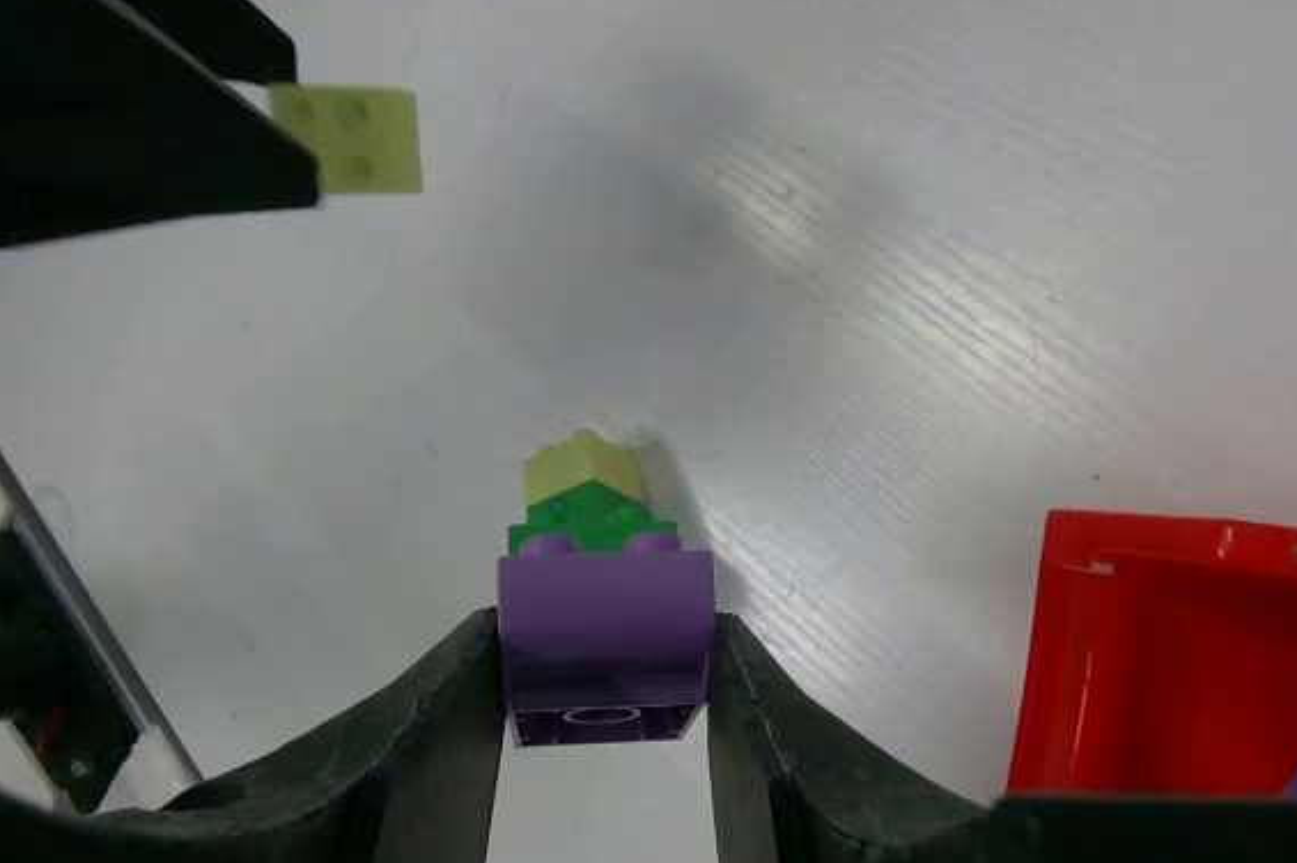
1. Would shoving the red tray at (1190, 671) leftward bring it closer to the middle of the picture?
Yes
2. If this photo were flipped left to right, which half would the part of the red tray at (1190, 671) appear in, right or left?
Left
